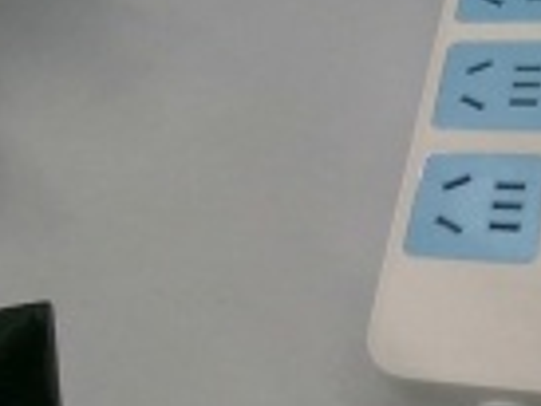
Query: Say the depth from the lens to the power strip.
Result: About 221 millimeters
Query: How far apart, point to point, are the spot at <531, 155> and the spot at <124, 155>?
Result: About 152 millimeters
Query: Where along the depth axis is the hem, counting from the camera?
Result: Not found
